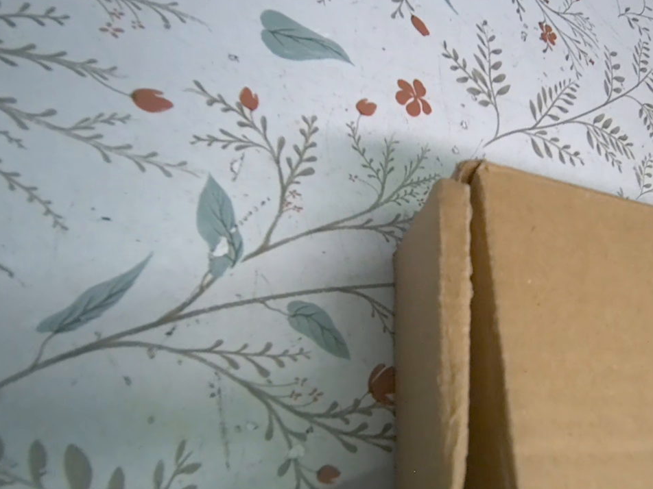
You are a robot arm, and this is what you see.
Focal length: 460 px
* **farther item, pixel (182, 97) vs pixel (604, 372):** Pixel (182, 97)
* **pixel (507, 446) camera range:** 9.6cm
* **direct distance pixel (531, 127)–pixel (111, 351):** 18.6cm
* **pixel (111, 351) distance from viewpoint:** 13.0cm
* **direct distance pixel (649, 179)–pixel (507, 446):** 20.9cm
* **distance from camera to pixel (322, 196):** 16.4cm
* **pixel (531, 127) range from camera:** 21.1cm
